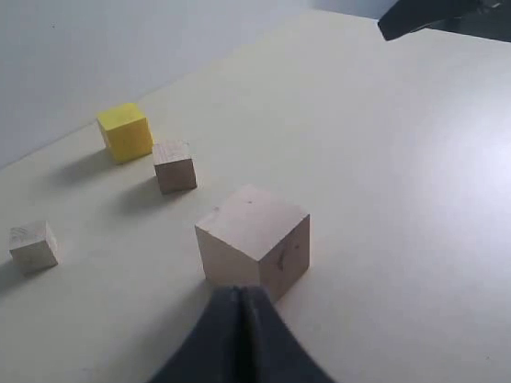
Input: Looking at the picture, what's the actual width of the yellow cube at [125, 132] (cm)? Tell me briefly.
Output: Width-wise, the yellow cube at [125, 132] comes in at 7 centimeters.
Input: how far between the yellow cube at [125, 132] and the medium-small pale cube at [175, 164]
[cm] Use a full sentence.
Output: Going straight from the yellow cube at [125, 132] to the medium-small pale cube at [175, 164] covers 12 centimeters.
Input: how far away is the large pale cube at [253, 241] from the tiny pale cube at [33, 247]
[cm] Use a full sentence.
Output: The tiny pale cube at [33, 247] and the large pale cube at [253, 241] sit about 25 centimeters from each other.
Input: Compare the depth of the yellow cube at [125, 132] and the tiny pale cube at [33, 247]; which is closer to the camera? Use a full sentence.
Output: Checking the yellow cube at [125, 132] against the tiny pale cube at [33, 247], the one with less depth is the tiny pale cube.
